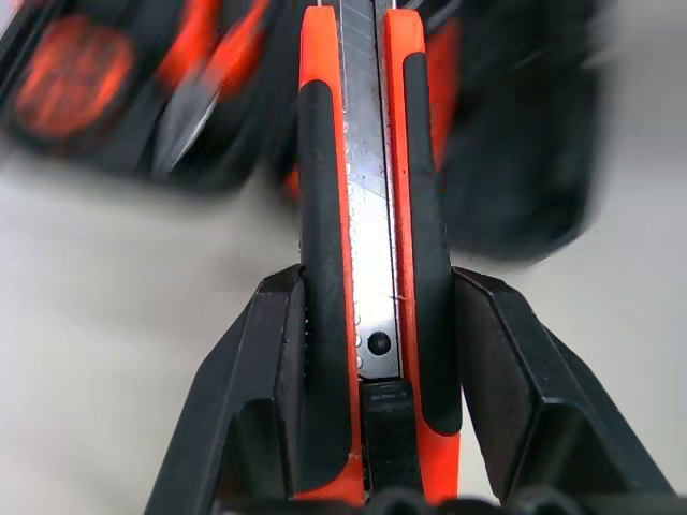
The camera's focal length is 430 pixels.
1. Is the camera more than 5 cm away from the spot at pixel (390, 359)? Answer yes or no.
Yes
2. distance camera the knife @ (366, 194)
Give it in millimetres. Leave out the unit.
102
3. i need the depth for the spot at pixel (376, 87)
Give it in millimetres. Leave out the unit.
108
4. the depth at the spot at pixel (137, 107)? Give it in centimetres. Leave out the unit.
19.8
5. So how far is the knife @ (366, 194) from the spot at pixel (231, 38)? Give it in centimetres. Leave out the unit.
15.6
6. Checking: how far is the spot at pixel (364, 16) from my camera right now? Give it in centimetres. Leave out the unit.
11.2
